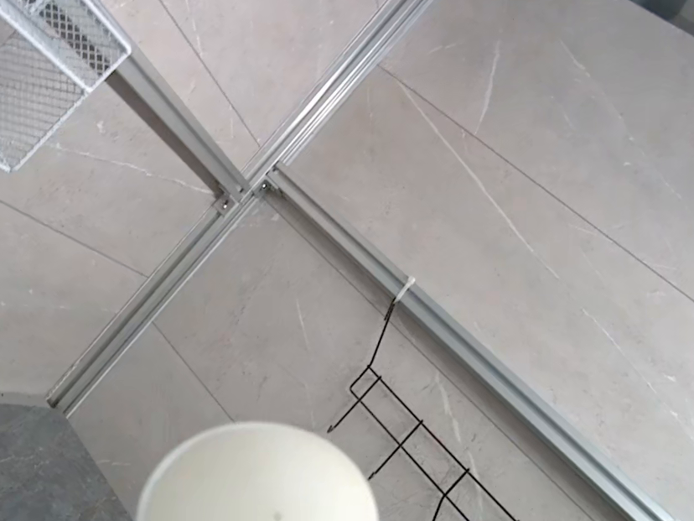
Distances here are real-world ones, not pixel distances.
The straight-line distance between the point at (677, 182) and the point at (270, 140) is 20.7 inches.
The camera is separated from the point at (253, 242) by 33.5 inches.
From where the picture was taken, the point at (667, 245) is about 29.3 inches away.
From the camera's viewpoint, the closer of the point at (90, 140) and the point at (270, 140) is the point at (90, 140).
The depth of the point at (123, 367) is 33.0 inches.
